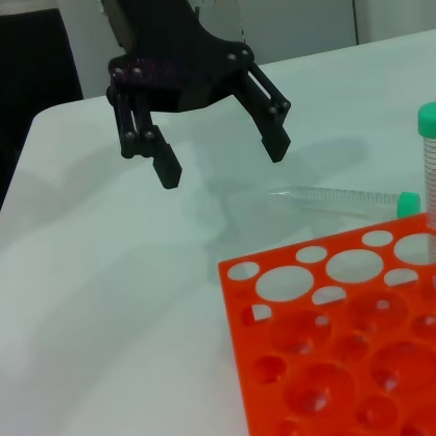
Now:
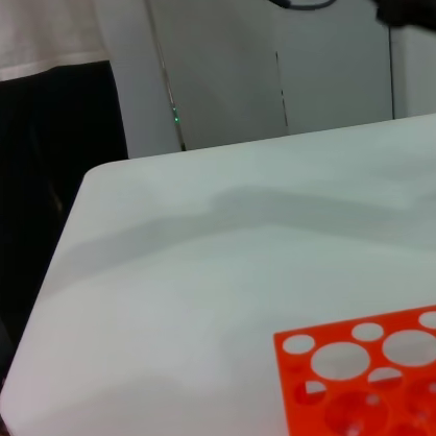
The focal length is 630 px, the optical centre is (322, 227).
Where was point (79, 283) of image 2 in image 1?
[30, 230]
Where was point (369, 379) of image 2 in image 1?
[314, 298]
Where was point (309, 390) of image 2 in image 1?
[256, 316]
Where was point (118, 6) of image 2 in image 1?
out of view
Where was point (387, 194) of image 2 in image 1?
[340, 124]
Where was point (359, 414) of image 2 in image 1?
[308, 334]
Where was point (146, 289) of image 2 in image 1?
[98, 232]
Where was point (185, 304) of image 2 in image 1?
[138, 243]
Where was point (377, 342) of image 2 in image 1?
[320, 263]
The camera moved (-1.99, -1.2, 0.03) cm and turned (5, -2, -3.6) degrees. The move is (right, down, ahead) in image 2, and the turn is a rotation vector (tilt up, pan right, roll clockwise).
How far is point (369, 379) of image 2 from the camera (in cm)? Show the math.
Same point in image 1: (314, 298)
Lens distortion: small
Without the rotation = (314, 298) rotated by (-5, 2, 3.6) degrees = (330, 354)
Shift in x = 330 - 369 = -39 px
Pixels from centre = 330 - 322 = 8 px
Depth = (focal length × move right - pixels from centre × move ahead) / shift = (630 × (-1.99) - 8 × 0.03) / (-39) = (-1253.7 - 0.24) / (-39) = -1253.94 / (-39) = 32.2 cm
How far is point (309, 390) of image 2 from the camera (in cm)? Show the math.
Same point in image 1: (256, 316)
Lens distortion: small
Without the rotation = (256, 316) rotated by (-5, 2, 3.6) degrees = (270, 369)
Shift in x = 270 - 309 = -39 px
Pixels from centre = 270 - 322 = -52 px
Depth = (focal length × move right - pixels from centre × move ahead) / shift = (630 × (-1.99) - (-52) × 0.03) / (-39) = (-1253.7 - (-1.56)) / (-39) = -1252.14 / (-39) = 32.1 cm
